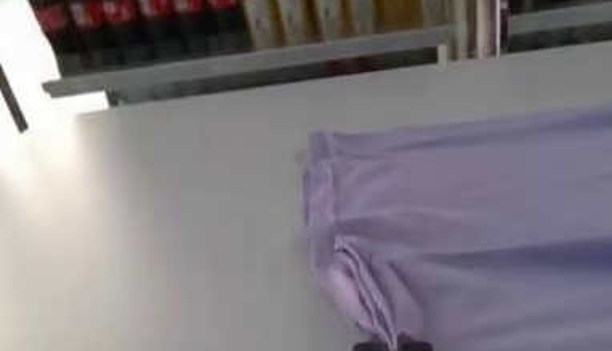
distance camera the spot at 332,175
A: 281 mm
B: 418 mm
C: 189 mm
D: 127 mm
B: 418 mm
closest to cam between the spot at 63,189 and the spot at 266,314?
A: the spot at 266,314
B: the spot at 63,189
A: the spot at 266,314
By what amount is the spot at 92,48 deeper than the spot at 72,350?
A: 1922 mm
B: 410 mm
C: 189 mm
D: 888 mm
D: 888 mm
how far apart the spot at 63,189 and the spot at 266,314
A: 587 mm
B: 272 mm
B: 272 mm
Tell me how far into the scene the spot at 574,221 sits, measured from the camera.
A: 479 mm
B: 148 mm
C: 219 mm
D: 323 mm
D: 323 mm
